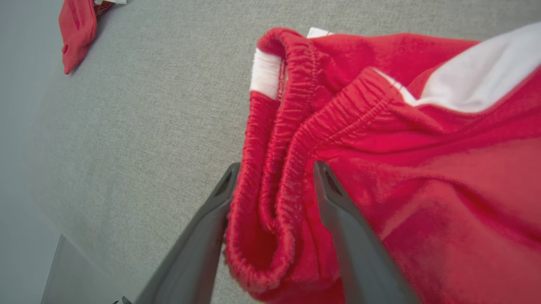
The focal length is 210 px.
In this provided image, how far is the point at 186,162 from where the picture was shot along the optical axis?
16.9cm

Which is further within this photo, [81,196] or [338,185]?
[81,196]

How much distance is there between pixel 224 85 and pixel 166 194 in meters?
0.102

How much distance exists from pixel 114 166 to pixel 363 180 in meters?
0.230

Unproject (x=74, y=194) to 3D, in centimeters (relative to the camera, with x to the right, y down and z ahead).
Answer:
(-22.9, 5.1, 23.6)

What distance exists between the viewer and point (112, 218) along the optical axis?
20.0cm

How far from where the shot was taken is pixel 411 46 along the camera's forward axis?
115mm

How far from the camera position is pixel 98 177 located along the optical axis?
8.63 inches

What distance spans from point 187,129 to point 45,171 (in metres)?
0.271

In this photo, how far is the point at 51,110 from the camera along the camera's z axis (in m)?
0.303

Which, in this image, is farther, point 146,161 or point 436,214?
point 146,161

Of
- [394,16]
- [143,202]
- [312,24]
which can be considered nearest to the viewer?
[394,16]

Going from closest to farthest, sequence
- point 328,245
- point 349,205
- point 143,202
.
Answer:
1. point 349,205
2. point 328,245
3. point 143,202

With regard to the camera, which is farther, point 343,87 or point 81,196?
point 81,196

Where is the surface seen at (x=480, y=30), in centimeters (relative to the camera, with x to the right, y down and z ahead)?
(11.8, -6.8, 11.0)

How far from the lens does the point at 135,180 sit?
0.192 metres

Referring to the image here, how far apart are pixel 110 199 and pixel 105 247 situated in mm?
47

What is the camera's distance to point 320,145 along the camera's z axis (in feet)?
0.393

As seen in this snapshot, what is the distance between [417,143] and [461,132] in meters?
0.021

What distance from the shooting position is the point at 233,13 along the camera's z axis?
0.616ft

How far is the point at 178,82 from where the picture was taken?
0.192 m

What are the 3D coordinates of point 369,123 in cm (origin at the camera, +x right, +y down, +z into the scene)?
(5.4, -1.5, 11.3)

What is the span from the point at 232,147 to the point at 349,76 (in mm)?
91
